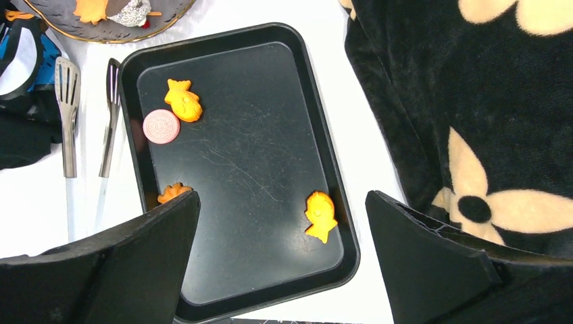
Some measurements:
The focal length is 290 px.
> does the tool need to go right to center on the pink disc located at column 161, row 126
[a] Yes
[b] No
b
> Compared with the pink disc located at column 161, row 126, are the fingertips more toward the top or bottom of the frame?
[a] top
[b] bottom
b
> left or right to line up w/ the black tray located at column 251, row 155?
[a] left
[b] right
a
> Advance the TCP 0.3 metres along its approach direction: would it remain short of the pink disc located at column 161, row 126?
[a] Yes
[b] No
b
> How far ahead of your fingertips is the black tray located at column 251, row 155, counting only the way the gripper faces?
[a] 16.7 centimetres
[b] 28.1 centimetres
a
